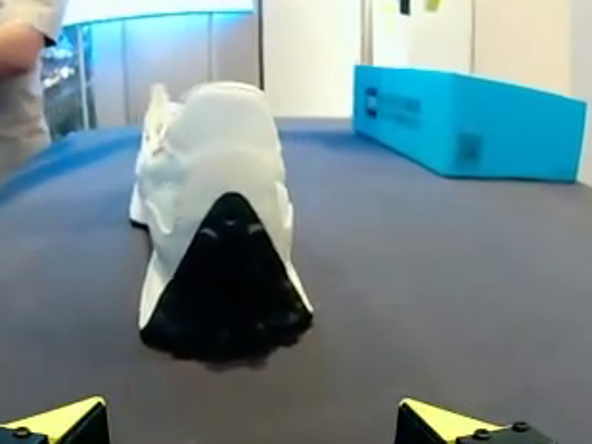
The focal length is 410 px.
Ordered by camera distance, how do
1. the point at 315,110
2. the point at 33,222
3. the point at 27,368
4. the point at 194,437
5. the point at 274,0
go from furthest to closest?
the point at 315,110, the point at 274,0, the point at 33,222, the point at 27,368, the point at 194,437

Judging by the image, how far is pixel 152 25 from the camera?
175.5 centimetres

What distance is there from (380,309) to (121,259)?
185 millimetres

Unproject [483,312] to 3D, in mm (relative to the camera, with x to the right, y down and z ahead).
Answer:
(118, 53, 228)

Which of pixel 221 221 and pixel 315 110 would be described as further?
pixel 315 110

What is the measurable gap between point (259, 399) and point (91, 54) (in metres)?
2.223

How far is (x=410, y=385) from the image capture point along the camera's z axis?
17.1 centimetres

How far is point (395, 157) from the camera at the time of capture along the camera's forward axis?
0.603m

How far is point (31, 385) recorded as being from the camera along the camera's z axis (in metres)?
0.151

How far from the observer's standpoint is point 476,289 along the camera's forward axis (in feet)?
0.827

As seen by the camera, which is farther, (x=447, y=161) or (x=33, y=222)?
(x=447, y=161)

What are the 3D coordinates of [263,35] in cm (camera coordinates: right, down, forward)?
(-14.3, -94.5, 188.1)

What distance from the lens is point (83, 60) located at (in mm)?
1856

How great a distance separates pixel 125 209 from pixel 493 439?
0.373m

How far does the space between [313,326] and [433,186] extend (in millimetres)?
319

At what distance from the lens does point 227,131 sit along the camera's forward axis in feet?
0.528

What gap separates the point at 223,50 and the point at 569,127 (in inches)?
66.01

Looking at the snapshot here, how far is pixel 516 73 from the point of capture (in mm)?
2109

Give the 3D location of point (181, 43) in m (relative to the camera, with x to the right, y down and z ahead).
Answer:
(-0.542, -0.898, 1.803)

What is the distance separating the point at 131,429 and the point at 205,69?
1961 mm

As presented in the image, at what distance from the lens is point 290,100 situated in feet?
6.778

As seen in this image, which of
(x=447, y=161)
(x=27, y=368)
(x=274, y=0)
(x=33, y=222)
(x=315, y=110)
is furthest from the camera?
(x=315, y=110)

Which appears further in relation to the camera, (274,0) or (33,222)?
(274,0)
